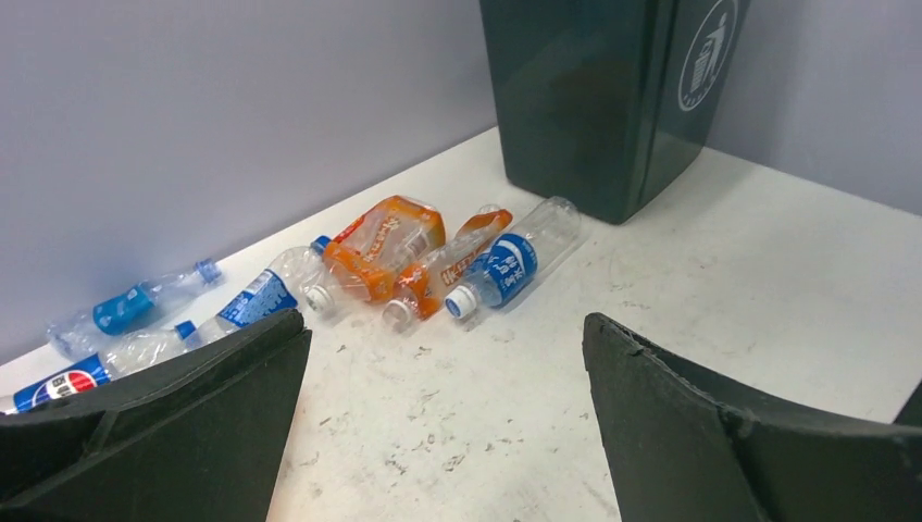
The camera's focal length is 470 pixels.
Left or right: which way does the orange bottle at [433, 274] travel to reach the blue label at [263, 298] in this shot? left
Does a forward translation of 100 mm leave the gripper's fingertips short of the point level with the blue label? yep
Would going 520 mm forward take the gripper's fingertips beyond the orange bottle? yep
